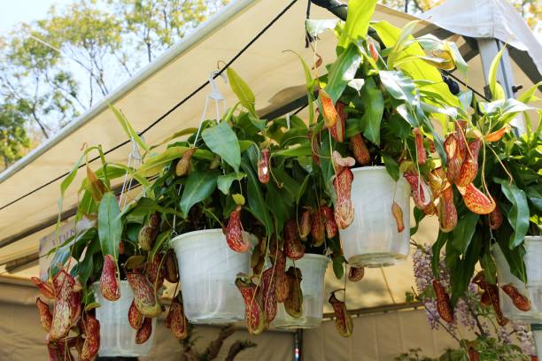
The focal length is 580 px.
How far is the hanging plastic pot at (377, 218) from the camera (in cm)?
93.7
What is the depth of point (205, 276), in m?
1.02
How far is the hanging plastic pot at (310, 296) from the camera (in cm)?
118.8
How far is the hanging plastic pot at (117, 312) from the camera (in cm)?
120.0
